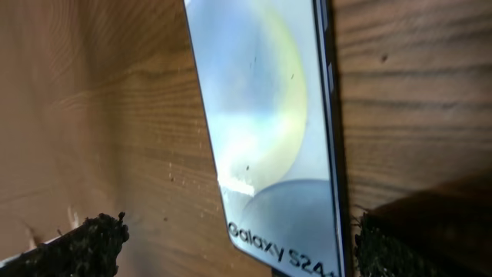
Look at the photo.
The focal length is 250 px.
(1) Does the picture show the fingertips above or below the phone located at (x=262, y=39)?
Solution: below
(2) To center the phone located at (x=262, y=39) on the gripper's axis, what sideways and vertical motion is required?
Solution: 7 millimeters to the right, 65 millimeters up
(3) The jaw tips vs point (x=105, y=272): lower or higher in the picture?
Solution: higher
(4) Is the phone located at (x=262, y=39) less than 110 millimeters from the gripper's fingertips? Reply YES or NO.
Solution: YES
